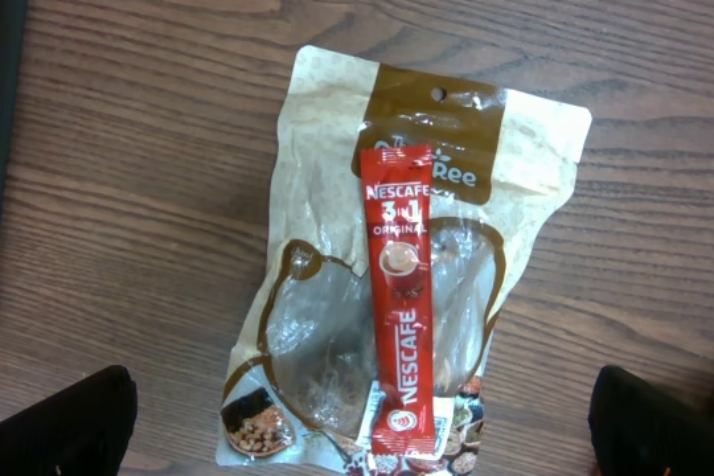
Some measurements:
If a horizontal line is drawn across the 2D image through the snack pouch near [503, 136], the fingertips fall below it.
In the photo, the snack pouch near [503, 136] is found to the right of the gripper.
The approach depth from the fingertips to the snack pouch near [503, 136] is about 0.15 m.
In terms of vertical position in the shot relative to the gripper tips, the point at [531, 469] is further down.
